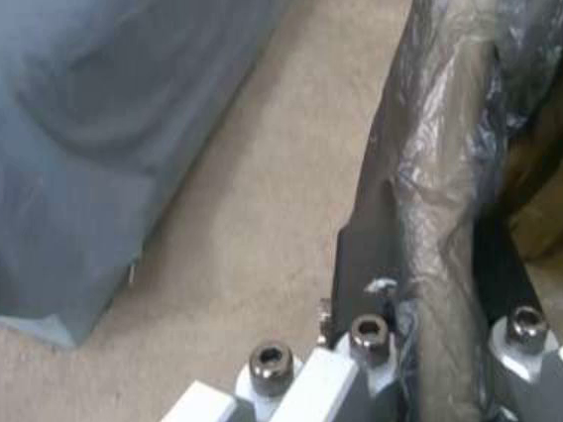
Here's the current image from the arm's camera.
Can you tell how far pixel 165,288 is from the camera? Answer in a sentence.
From the viewpoint of this photo, pixel 165,288 is 67 centimetres away.
Could you estimate how far pixel 72,417 is from the camera? Answer in a sentence.
By my estimate, pixel 72,417 is 59 centimetres from the camera.
Would you say pixel 144,200 sits under 80 centimetres away from the camera? True or false?
True.
Of pixel 40,275 and pixel 186,306, which sits deeper in the scene? Answer in a sentence.
From the camera's viewpoint, the farther of pixel 40,275 and pixel 186,306 is pixel 186,306.
Camera-to-pixel 92,104 range? Answer in a sentence.
Pixel 92,104 lies at roughly 50 centimetres from the camera.
How far apart are pixel 165,288 and pixel 72,417 in real space, point to point? Answer in a sentence.
The actual distance between pixel 165,288 and pixel 72,417 is close to 15 centimetres.
Using depth, how far is pixel 40,275 from pixel 218,77? Answer in a sentence.
Pixel 40,275 and pixel 218,77 sit about 32 centimetres from each other.
What's the range from the camera to pixel 218,77? Answer in a sentence.
In this image, the depth of pixel 218,77 is roughly 71 centimetres.
